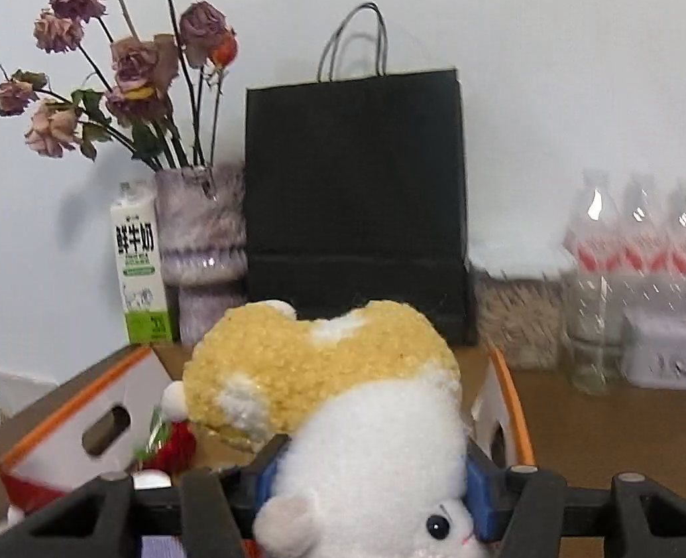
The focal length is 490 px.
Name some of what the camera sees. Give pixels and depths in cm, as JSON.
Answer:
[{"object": "yellow-and-white plush toy", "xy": [346, 401], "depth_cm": 13.5}]

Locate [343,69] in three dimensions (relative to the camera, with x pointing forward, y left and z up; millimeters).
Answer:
(614, 3, 278)

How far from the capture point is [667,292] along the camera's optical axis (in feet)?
1.65

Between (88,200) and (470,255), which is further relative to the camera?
(88,200)

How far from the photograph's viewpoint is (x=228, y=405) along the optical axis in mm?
157

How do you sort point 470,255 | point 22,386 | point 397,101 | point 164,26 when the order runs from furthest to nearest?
point 22,386
point 164,26
point 470,255
point 397,101

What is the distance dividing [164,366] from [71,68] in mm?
631

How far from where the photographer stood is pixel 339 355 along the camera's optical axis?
0.15 metres

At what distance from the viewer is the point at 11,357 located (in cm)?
97.3

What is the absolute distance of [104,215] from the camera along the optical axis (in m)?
0.79

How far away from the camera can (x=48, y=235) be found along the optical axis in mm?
842

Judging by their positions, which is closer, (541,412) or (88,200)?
(541,412)

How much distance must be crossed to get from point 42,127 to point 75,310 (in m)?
0.46

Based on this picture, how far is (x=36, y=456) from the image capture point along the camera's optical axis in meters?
0.28

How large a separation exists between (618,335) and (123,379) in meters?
0.51

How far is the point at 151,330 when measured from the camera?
681 millimetres

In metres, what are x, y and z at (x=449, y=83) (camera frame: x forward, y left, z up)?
(0.469, -0.105, 0.201)

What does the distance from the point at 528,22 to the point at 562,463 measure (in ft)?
1.67
